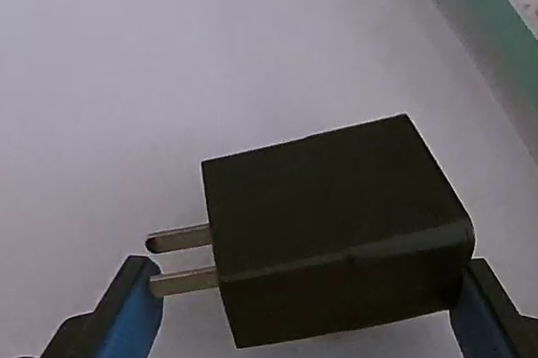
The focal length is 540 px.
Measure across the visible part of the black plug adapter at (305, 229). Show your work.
Actual span ≈ 4.3 cm
Edge pixels: (285, 142), (330, 332)
Span in the image = √((330 - 285)² + (332 - 142)²) = 195 px
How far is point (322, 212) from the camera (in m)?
0.11
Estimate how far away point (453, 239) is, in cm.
9.9
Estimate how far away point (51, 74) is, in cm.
16.2
